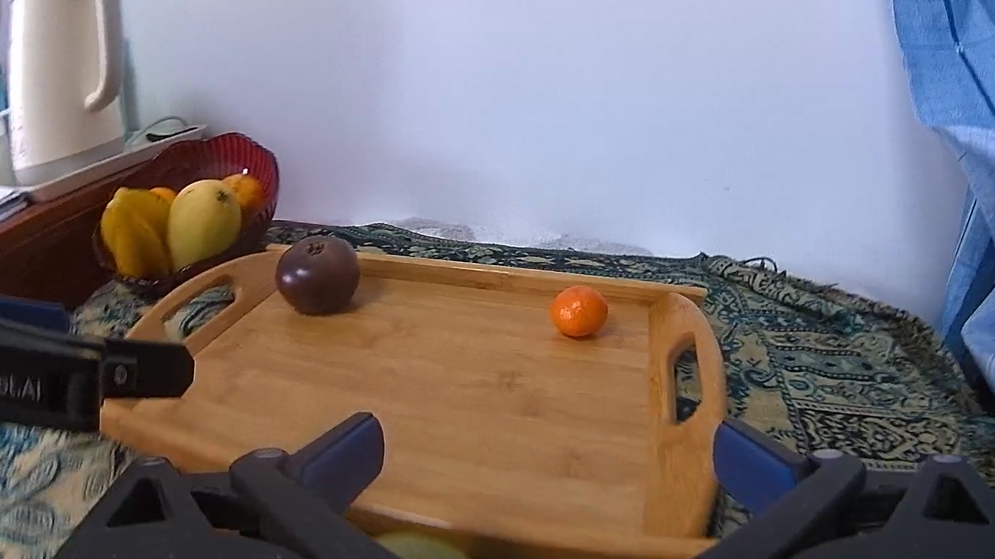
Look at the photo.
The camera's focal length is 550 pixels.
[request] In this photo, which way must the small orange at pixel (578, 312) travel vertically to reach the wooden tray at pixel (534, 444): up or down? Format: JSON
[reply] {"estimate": "down"}
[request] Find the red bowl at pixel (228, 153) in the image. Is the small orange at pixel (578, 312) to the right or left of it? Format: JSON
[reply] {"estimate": "right"}
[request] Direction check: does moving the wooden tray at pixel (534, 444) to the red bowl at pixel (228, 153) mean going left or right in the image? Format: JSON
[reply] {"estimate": "left"}
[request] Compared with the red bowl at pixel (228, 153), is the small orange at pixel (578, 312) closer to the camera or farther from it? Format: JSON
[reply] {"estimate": "closer"}
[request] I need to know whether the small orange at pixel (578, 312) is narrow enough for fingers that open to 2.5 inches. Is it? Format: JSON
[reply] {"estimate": true}
